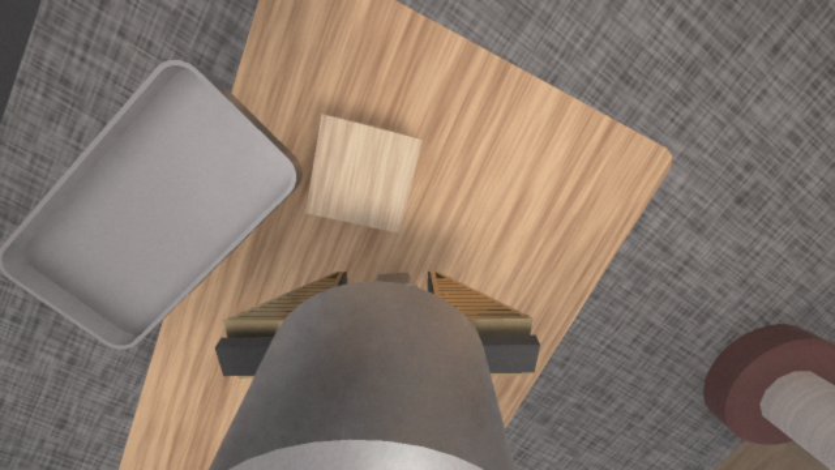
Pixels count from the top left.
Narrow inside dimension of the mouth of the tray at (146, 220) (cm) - 7.6 cm
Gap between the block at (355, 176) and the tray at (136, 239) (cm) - 1.3 cm
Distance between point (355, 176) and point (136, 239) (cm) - 14.0 cm
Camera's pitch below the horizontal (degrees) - 72 degrees
